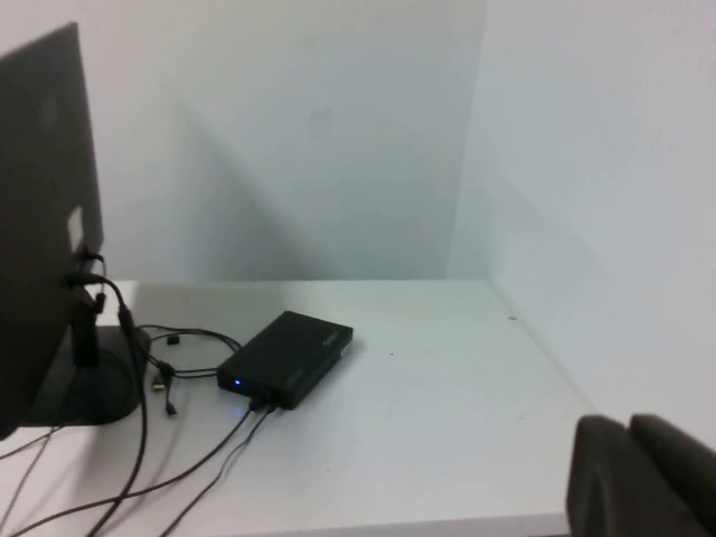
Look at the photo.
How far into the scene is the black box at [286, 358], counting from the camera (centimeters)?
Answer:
89.6
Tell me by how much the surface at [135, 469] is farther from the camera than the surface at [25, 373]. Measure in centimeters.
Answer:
9.9
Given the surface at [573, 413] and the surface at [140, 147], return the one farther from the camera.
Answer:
surface at [140, 147]
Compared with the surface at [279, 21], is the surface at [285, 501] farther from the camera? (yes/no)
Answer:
No.
